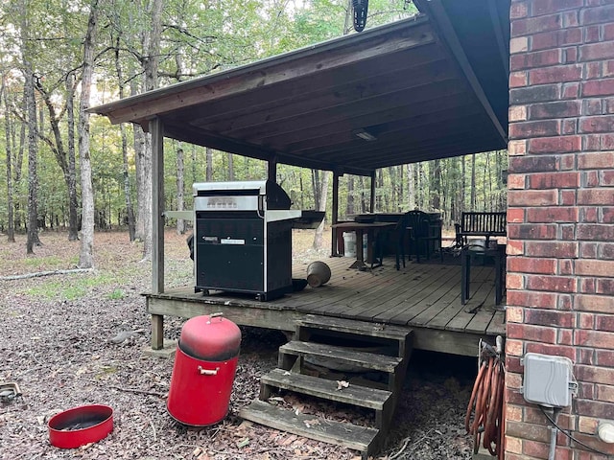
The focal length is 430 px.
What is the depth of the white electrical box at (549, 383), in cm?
165.0
